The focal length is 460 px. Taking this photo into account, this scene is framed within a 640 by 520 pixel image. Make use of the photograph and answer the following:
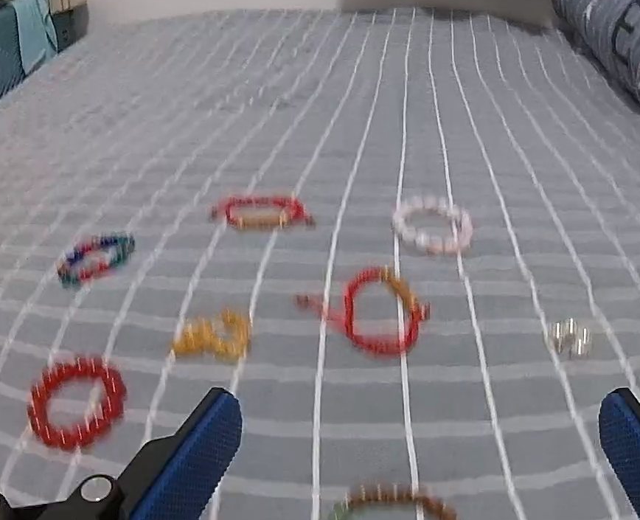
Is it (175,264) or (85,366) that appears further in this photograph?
(175,264)

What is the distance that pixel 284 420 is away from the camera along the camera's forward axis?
9.52 inches

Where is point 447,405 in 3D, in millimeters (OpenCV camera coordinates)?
(70, 83, 241)

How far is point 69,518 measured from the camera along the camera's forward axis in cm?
6.3

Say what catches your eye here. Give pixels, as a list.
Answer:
- red cord bracelet (380,310)
- yellow bracelet (212,336)
- multicolour bracelet (96,259)
- pink-white beaded bracelet (433,226)

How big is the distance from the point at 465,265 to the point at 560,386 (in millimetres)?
126

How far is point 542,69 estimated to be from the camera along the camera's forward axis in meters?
0.831

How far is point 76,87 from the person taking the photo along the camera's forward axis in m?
0.890

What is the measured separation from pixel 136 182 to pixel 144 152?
91 mm

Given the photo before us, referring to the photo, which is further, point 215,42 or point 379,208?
point 215,42

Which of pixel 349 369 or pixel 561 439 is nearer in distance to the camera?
pixel 561 439

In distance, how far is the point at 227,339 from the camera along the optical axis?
0.949 feet

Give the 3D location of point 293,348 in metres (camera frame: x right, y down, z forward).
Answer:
(-0.017, 0.055, 0.282)

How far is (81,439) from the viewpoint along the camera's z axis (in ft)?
0.767

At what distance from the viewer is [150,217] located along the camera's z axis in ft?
1.384

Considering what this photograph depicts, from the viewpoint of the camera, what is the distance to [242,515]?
196 millimetres

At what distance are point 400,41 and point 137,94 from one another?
58.2 cm

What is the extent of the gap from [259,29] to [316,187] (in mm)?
789
